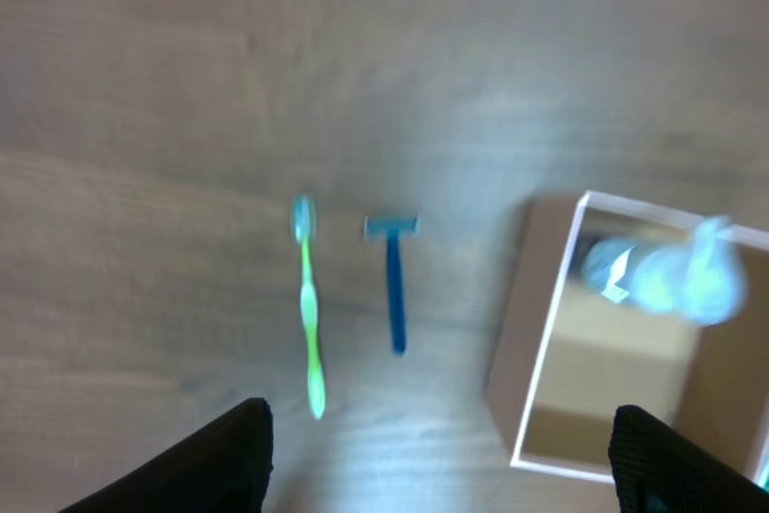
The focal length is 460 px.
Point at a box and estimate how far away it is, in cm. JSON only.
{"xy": [591, 355], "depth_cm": 41.7}
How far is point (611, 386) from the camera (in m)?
0.423
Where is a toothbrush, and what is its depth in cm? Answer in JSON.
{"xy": [304, 207], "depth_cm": 37.5}
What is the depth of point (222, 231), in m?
0.371
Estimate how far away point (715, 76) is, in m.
0.397
